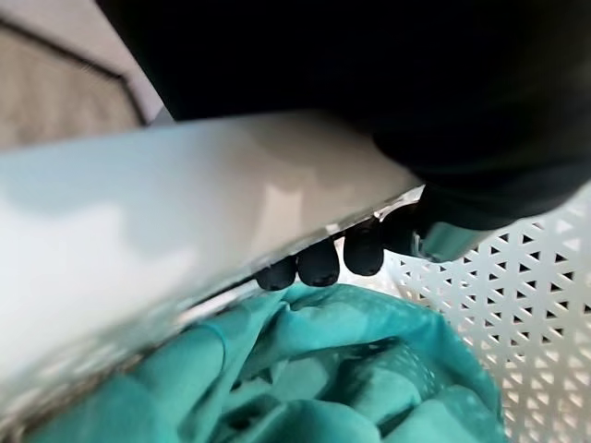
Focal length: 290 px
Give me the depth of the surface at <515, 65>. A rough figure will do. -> ~2 inches.
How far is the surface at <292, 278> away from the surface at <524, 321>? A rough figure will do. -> ~8 inches.
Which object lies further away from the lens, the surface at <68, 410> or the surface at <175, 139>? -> The surface at <68, 410>.
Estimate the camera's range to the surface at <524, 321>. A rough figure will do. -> ~9 inches.
